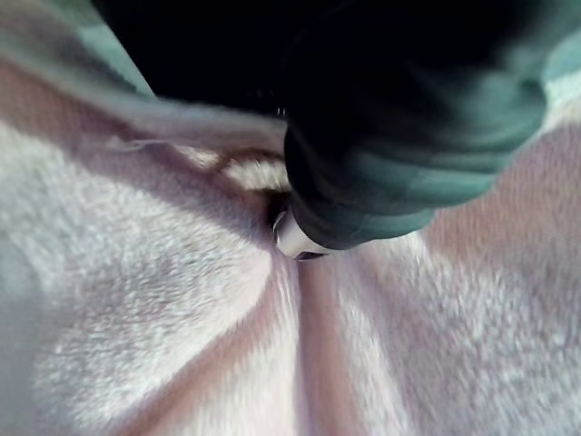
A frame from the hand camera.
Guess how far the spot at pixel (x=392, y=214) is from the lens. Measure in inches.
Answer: Somewhere near 3.2 inches.
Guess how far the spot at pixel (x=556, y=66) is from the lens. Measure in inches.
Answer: Somewhere near 2.0 inches.
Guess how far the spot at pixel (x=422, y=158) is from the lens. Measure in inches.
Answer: Somewhere near 2.6 inches.
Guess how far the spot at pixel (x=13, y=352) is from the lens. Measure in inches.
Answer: Somewhere near 3.8 inches.
